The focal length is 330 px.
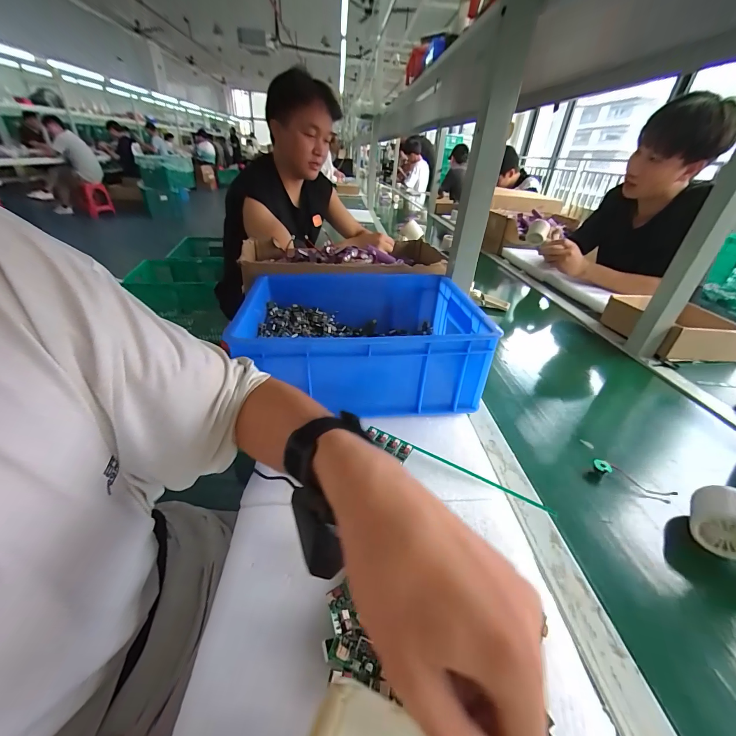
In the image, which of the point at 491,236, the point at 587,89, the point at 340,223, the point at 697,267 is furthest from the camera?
the point at 491,236

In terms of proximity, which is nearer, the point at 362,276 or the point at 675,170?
the point at 362,276

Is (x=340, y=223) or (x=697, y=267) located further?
(x=340, y=223)

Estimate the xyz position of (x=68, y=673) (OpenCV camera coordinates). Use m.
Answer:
(-0.191, 0.195, 0.209)

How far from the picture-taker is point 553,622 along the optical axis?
25.5 centimetres

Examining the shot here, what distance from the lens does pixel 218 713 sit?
0.680ft

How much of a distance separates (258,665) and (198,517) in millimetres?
268

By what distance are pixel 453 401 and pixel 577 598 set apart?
241 mm

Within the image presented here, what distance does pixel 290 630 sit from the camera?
244 mm

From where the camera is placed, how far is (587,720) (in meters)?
0.22

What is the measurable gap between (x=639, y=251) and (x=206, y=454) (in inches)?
60.93

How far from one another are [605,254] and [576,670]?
1465 millimetres

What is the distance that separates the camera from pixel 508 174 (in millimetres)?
1913

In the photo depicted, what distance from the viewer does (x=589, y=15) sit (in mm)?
627

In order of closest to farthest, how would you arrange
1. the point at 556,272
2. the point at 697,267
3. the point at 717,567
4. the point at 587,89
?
the point at 717,567
the point at 697,267
the point at 587,89
the point at 556,272

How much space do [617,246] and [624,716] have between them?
1450mm

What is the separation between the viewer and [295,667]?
0.23m

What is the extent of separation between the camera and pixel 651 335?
0.71 metres

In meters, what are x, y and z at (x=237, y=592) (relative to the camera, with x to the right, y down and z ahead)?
(-0.109, 0.187, 0.273)

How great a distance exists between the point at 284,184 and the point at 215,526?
1091mm

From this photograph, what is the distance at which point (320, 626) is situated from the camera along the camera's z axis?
0.24 m

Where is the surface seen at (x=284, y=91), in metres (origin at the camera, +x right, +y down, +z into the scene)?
(-0.246, -0.818, 0.966)

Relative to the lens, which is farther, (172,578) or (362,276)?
(362,276)
